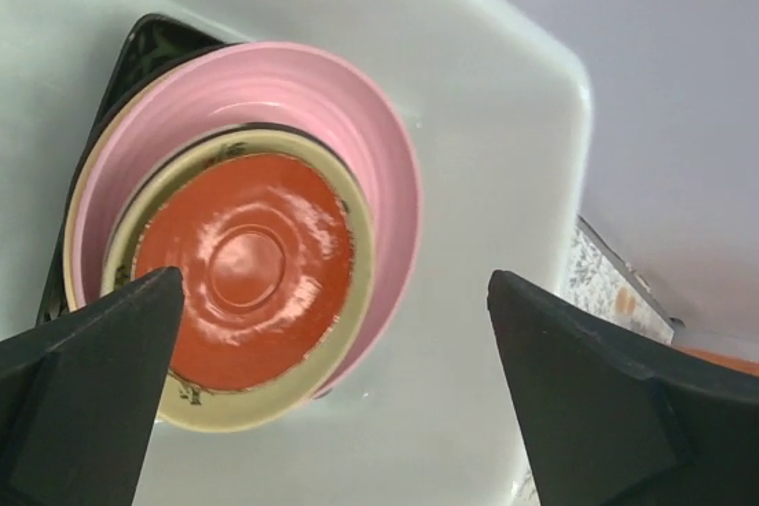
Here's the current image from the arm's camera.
depth of the pink round plate located at (290, 84)
Report lengths in cm. Leave out the unit.
=> 27.1
How far is the pink round plate located at (290, 84) laterally from where the fingertips are (cm)? Leave out the unit. Count left as positive.
=> 2.4
